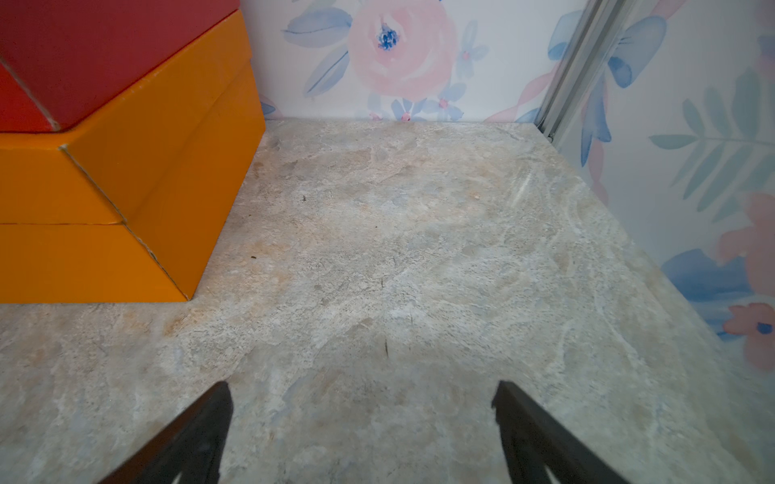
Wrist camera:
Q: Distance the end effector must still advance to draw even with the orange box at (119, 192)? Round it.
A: approx. 3 in
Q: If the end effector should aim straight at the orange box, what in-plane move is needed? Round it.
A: 5 in to the left, 2 in up
